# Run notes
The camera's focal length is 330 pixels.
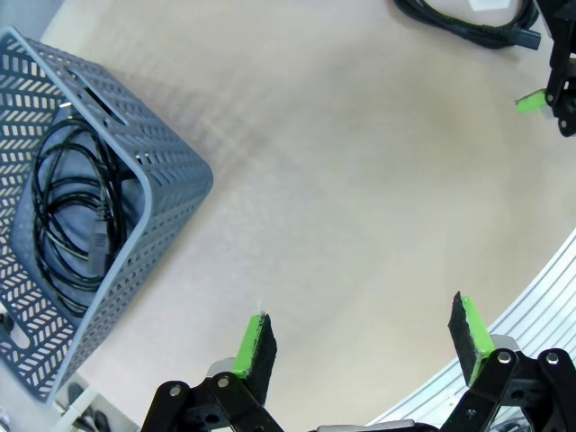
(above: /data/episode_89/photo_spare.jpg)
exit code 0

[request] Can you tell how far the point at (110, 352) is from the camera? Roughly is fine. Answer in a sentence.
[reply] It's about 351 mm away.
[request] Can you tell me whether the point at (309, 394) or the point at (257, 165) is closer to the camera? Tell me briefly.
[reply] Should be the point at (257, 165).
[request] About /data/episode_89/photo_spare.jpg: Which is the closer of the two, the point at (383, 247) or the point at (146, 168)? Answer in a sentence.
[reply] The point at (146, 168) is the nearer one.
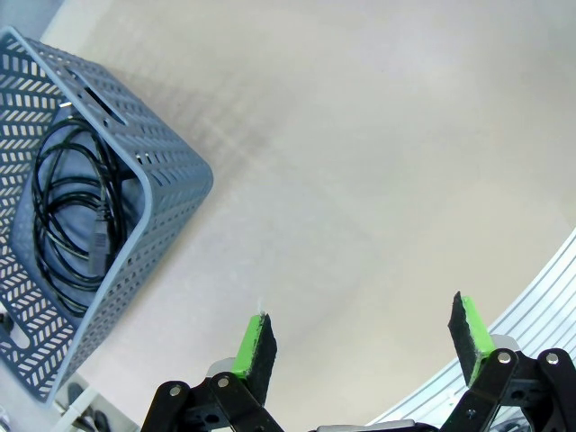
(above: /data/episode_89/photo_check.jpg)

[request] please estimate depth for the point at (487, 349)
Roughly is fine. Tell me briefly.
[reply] 88 mm.
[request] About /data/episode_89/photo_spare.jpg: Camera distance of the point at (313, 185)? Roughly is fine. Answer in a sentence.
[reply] That's 277 mm.
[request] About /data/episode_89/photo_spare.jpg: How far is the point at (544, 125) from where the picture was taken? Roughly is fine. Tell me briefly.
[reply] Maybe 235 mm.
